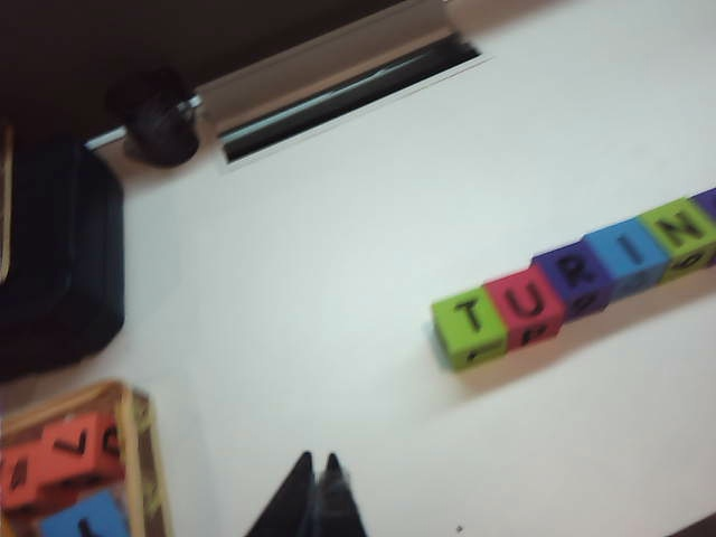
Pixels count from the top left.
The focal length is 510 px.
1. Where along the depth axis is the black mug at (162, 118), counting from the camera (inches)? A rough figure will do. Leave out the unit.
25
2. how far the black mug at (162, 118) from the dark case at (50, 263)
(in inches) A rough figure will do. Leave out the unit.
9
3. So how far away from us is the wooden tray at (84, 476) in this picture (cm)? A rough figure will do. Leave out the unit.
42
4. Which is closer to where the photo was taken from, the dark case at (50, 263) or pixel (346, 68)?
dark case at (50, 263)
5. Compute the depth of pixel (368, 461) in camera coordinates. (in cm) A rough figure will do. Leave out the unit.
43
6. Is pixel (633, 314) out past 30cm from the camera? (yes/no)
Yes
